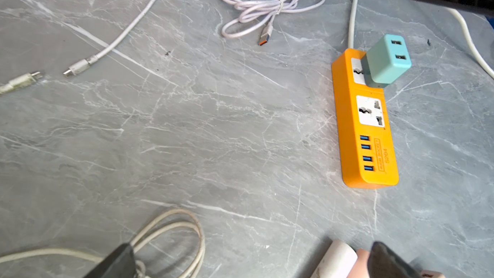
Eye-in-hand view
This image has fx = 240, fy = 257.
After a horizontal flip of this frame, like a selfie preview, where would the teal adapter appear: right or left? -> left
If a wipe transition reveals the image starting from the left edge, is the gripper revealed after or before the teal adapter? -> before
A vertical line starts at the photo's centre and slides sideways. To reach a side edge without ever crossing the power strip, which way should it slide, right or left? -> left
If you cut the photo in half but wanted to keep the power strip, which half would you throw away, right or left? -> left
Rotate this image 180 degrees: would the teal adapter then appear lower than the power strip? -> yes
